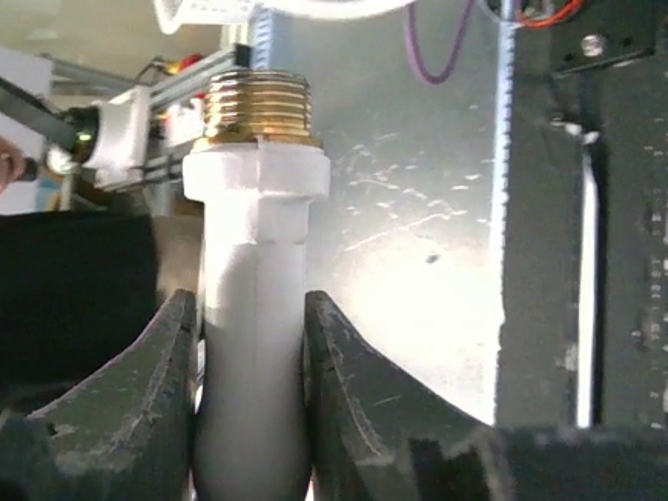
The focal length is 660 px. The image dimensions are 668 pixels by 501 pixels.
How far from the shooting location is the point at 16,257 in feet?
3.120

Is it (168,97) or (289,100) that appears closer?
(289,100)

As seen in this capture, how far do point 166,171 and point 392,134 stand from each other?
447mm

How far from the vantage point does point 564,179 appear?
1.556ft

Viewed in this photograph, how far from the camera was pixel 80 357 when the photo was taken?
960mm

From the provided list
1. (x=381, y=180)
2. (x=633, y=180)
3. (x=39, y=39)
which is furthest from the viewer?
(x=39, y=39)

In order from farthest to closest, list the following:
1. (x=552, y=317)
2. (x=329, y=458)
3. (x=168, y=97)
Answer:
(x=168, y=97) > (x=552, y=317) > (x=329, y=458)

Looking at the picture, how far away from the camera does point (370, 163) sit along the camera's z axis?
63.1cm

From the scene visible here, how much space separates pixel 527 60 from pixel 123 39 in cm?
182.7

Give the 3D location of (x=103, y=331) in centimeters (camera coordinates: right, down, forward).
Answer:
(-35.5, 12.4, 98.6)

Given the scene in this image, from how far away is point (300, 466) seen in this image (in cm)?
11.4

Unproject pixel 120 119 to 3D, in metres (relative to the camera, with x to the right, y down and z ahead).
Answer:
(-0.336, -0.206, 0.999)

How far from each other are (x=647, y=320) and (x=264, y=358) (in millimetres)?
371

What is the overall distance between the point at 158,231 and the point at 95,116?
0.212 m

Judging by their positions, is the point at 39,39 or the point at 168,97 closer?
the point at 168,97

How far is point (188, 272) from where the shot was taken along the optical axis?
3.415 feet

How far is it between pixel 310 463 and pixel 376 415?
4.1 cm

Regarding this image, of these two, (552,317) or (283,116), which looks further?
(552,317)

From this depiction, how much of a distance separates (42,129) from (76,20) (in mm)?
1136

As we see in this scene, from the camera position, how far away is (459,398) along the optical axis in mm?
525

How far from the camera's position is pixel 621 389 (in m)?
0.433

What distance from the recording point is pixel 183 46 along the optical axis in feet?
6.857

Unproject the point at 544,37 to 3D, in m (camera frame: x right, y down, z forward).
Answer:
(0.152, -0.156, 0.497)
